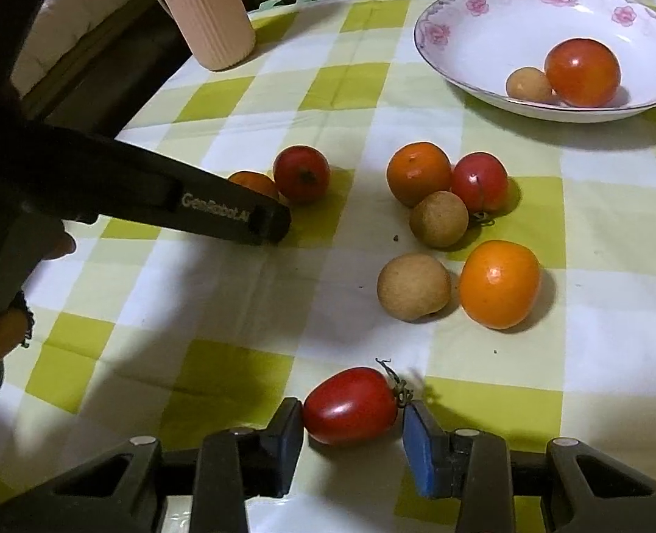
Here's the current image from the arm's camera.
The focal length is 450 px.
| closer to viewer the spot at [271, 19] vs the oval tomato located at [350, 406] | the oval tomato located at [350, 406] |
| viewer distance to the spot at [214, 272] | 23 cm |
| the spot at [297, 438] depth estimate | 12 cm |
